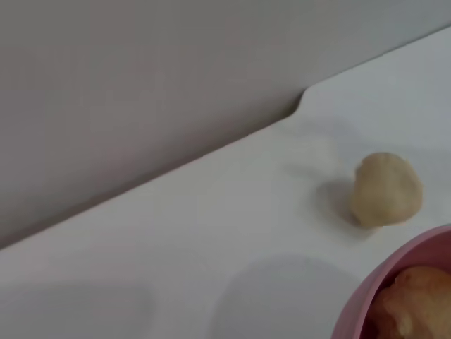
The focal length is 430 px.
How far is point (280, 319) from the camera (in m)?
0.307
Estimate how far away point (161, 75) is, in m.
0.316
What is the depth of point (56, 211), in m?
0.351
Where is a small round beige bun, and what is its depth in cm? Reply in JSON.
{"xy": [387, 193], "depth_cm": 34.2}
